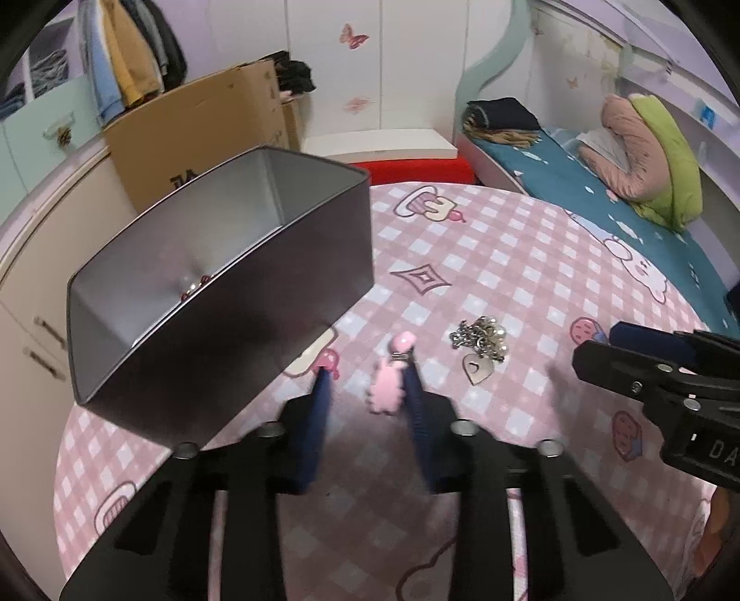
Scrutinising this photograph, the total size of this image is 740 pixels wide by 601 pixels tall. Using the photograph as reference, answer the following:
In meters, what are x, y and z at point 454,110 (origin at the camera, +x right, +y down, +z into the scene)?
(0.445, -0.983, 1.124)

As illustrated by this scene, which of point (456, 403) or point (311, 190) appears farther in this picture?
point (311, 190)

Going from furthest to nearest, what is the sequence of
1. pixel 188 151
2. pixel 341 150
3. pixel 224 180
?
pixel 341 150 > pixel 188 151 > pixel 224 180

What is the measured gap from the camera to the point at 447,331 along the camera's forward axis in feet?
0.464

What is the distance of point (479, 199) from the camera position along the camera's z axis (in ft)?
0.705

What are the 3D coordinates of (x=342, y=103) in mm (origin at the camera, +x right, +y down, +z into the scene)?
(-102, -940, 1069)

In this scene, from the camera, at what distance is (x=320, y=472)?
0.103 metres

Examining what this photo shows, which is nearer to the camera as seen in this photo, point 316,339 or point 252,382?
point 252,382

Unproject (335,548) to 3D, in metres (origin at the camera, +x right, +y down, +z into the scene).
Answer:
(-0.012, 0.094, 0.082)

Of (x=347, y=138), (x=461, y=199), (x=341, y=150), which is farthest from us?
(x=347, y=138)

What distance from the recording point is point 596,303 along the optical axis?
0.481 feet

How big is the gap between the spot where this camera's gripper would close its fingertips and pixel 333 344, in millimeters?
25

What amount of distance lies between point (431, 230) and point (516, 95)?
1.530m

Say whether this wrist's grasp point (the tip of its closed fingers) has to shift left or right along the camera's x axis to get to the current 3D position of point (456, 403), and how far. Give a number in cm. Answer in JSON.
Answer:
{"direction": "right", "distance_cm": 4.1}

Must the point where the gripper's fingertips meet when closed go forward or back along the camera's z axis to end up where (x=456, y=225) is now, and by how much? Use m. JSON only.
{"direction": "forward", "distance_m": 0.063}

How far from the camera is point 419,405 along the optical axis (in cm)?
9.0

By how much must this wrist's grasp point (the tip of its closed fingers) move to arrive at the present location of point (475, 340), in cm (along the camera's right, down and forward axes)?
(5.5, -1.9, 0.5)

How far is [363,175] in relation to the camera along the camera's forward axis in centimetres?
11.3

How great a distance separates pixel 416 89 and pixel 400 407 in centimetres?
142.5

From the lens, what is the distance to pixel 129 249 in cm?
11.4

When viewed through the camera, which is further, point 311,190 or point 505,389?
point 311,190

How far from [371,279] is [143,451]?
0.527ft

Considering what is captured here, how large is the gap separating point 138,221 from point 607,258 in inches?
12.93

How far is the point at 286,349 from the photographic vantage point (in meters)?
0.126

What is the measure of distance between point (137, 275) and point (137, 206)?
2.498 feet

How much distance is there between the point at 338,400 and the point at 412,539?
70 millimetres

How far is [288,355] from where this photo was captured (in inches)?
5.07
